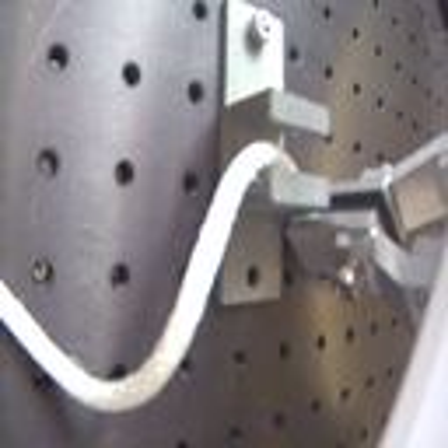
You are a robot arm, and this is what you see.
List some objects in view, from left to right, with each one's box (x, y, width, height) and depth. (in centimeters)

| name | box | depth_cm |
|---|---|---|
| white rope | [0, 144, 294, 269] | 9.2 |
| gray metal bracket | [220, 0, 109, 304] | 11.9 |
| silver metal screw | [248, 10, 25, 36] | 13.5 |

